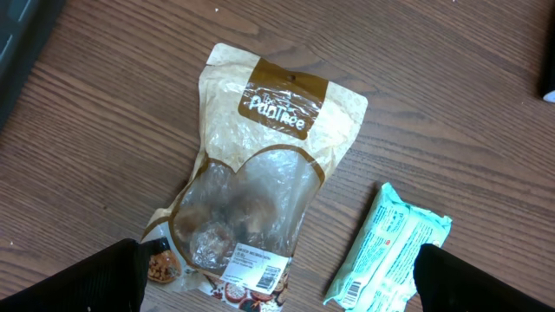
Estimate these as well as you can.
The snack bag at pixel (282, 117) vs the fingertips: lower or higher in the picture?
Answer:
higher
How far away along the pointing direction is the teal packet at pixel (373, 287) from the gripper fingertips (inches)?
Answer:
about 4.4 inches
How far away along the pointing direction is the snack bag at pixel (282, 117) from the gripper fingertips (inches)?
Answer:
about 6.8 inches
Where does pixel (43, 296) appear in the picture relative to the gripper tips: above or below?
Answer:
below
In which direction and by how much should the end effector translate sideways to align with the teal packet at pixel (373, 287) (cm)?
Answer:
8.9 centimeters to the right
